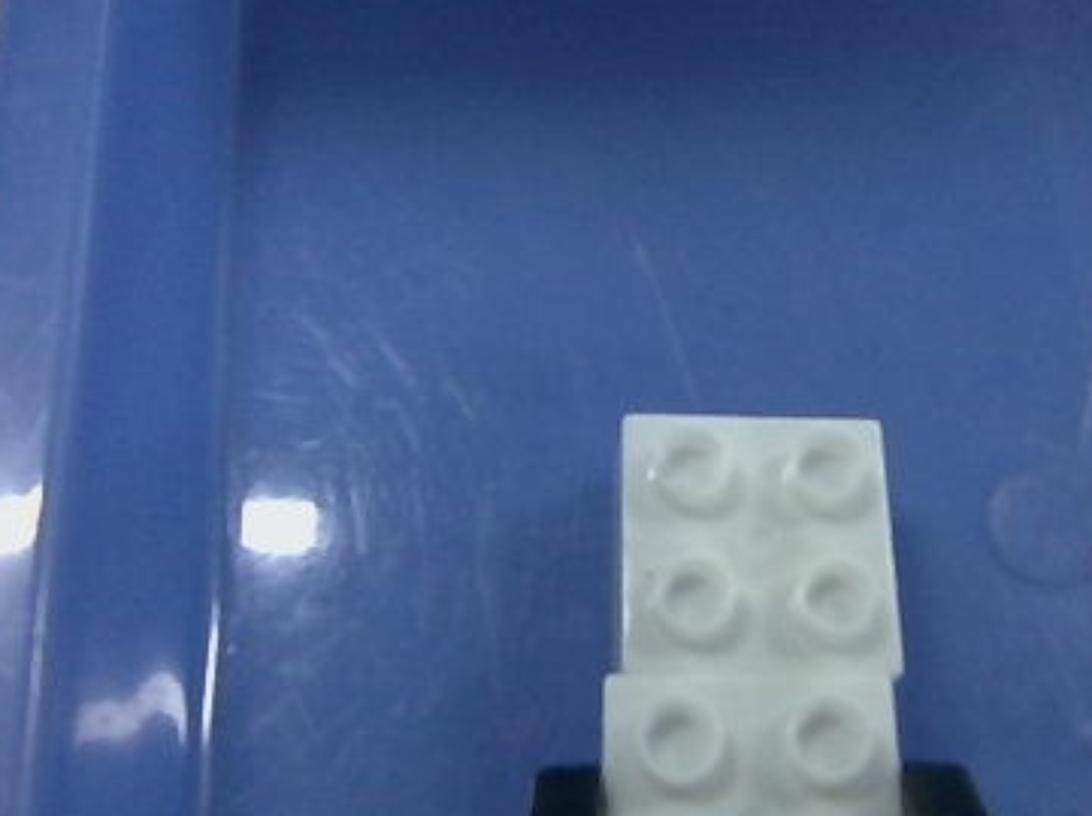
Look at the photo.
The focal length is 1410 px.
**Question:** What is the distance between the camera and the block near [757, 572]? I need it in centimetres. A rough figure will do. Return JSON.
**Answer:** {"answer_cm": 16}

**Question:** Give me the width of the block near [757, 572], please. I need it in centimetres. A rough figure will do. Return JSON.
**Answer:** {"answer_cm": 3}

